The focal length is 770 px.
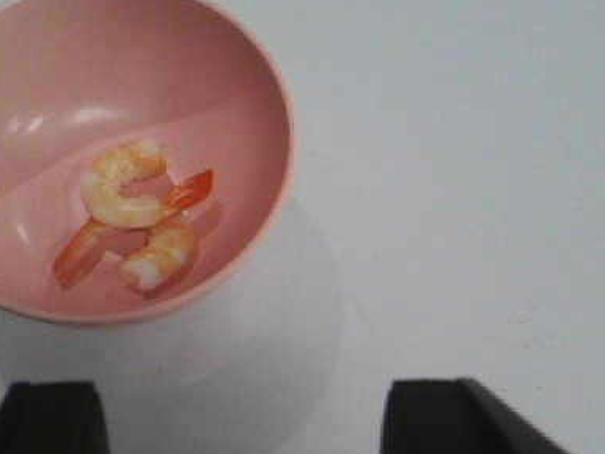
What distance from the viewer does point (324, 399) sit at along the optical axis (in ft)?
0.966

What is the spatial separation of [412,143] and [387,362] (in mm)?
98

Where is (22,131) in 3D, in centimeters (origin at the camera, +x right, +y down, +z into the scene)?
(-11.1, -3.8, 29.9)

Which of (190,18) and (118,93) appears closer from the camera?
(190,18)

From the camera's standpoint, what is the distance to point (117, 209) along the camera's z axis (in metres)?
0.295

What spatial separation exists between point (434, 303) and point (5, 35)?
19.5 centimetres

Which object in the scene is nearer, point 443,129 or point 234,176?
point 234,176

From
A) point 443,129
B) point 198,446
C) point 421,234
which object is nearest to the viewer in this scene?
point 198,446

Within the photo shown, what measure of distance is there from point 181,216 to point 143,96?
56 mm

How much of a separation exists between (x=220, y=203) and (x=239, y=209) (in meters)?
0.011

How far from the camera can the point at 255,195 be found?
0.927ft

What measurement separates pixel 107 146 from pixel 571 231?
7.62 inches

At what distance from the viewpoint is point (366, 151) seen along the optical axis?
33.9 cm

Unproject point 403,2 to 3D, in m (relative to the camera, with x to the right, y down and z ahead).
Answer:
(0.047, -0.106, 0.373)

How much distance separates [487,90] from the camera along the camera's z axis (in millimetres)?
357

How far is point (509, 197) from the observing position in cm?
33.6

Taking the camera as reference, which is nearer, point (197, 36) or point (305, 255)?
point (197, 36)

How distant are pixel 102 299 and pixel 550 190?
191mm

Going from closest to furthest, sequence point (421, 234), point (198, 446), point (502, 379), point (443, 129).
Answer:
point (198, 446), point (502, 379), point (421, 234), point (443, 129)

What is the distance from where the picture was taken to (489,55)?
14.35 inches

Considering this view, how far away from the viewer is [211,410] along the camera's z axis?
0.289 meters

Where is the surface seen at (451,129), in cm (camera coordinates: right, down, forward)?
(6.5, -4.2, 34.7)

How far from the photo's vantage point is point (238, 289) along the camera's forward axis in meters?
0.309
